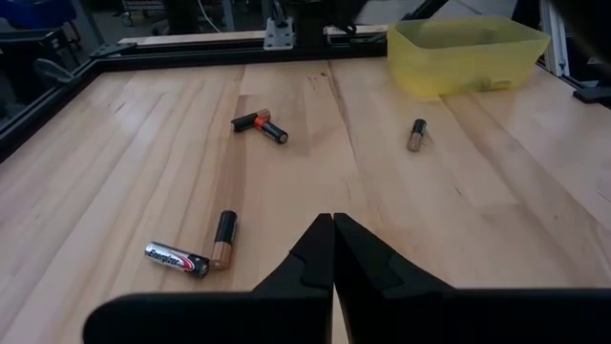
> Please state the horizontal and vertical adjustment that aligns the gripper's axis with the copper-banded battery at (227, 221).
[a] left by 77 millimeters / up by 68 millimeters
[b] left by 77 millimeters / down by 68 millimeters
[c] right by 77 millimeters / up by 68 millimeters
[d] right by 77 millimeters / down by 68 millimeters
[b]
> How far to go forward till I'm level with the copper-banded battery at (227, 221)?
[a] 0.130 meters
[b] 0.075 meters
[a]
